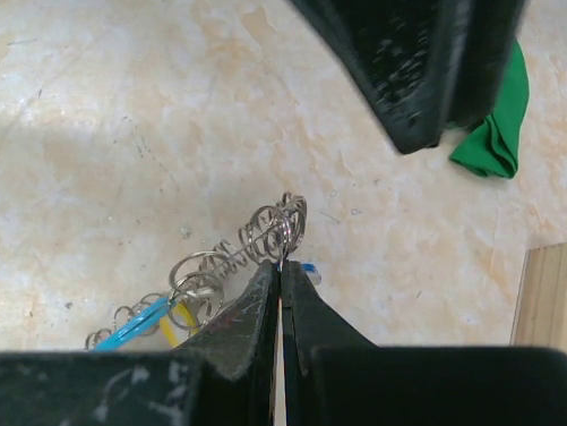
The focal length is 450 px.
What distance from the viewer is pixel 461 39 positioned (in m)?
0.089

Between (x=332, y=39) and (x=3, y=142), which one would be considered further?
(x=3, y=142)

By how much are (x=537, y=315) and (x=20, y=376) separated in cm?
44.4

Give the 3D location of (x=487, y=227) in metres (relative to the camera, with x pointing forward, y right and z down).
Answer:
(0.431, 0.201, 0.014)

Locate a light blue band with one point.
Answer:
[131,326]

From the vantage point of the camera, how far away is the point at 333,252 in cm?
36.5

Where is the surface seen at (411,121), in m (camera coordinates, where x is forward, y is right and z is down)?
(0.103, 0.030, -0.021)

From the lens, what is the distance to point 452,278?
0.400 metres

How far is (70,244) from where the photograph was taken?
0.983 feet

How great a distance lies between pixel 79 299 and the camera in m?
0.293

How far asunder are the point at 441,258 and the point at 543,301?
9.9cm

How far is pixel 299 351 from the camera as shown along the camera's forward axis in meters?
0.077

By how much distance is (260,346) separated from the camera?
0.082 m

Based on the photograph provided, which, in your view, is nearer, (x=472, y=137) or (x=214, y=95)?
(x=214, y=95)

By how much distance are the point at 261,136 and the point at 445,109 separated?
27.9 centimetres

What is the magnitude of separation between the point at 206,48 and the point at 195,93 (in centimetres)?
4.5

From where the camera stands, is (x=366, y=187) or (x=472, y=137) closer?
(x=366, y=187)

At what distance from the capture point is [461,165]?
43.9cm
